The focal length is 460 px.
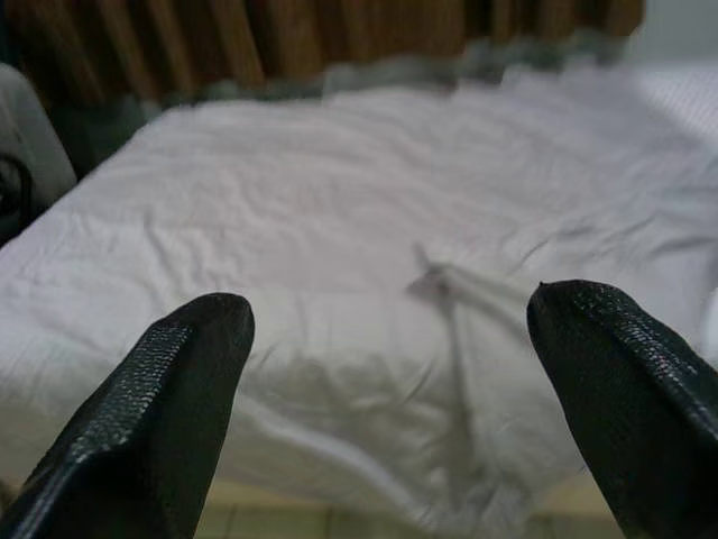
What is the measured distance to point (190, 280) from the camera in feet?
2.165

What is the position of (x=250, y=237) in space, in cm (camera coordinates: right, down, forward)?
(-18.2, -5.2, 74.0)

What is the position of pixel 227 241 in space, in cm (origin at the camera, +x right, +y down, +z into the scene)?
(-22.0, -4.4, 73.7)

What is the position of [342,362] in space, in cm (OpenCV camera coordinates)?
(-2.3, 10.7, 52.5)

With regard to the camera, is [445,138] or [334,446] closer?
[334,446]

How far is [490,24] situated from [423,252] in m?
0.802

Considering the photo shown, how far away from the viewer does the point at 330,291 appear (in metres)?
0.602

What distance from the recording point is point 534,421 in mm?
454

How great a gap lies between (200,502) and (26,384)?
632mm

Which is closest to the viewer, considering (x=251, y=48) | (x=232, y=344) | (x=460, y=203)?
(x=232, y=344)

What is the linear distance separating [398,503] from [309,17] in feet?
3.556

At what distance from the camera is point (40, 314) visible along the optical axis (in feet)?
2.076

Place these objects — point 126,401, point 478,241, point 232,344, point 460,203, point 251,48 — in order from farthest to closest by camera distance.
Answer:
1. point 251,48
2. point 460,203
3. point 478,241
4. point 232,344
5. point 126,401

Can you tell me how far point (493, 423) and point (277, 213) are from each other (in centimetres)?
50.4

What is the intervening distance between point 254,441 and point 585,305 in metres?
0.539

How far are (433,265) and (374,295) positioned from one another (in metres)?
0.093

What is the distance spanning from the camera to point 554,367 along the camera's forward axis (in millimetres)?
91

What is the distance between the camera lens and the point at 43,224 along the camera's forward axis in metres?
0.884

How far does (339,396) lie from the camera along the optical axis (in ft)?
1.733

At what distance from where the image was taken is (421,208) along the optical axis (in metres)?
0.748

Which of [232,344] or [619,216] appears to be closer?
[232,344]

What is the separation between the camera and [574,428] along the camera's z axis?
8.4 cm

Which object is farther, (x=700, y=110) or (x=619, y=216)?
(x=700, y=110)
